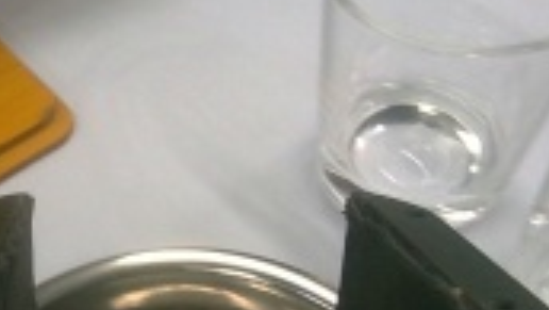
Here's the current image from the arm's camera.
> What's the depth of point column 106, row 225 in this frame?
24.3 cm
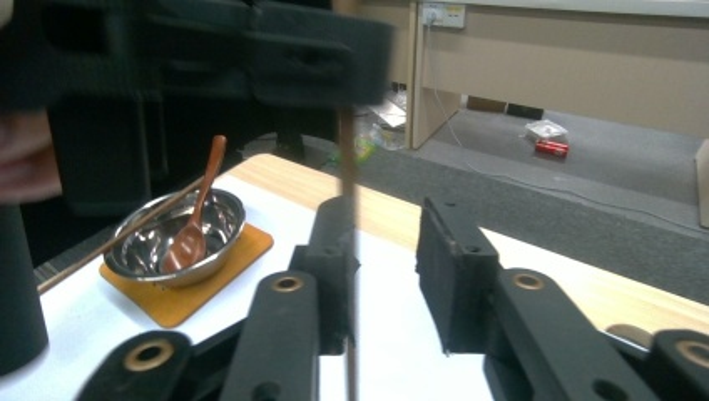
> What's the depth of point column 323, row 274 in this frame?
7.6 cm
